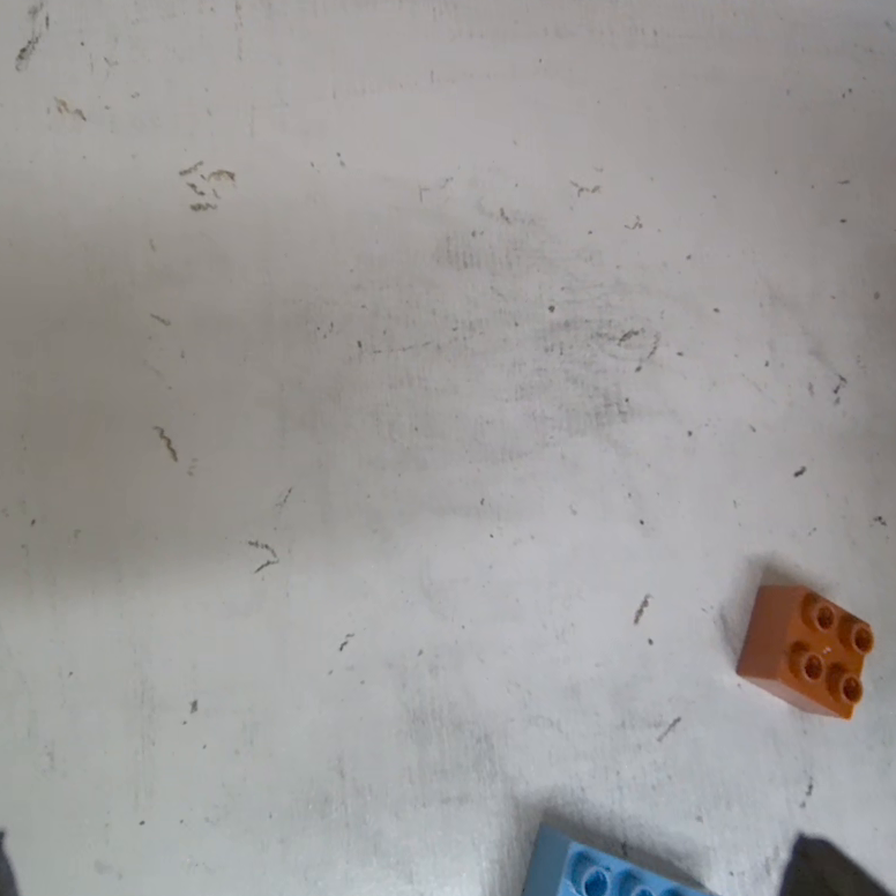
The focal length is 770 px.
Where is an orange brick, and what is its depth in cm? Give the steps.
Position in the image: (805, 651)
Endpoints: (747, 635), (863, 664)
Size in pixels = √((863 − 747)² + (664 − 635)²) = 120 px
True size ≈ 3.8 cm
Depth = focal length × true size / size in pixels = 770 × 3.8 / 120 = 24.4 cm
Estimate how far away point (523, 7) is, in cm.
28.8
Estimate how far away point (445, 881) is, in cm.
22.7
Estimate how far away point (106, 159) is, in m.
0.234
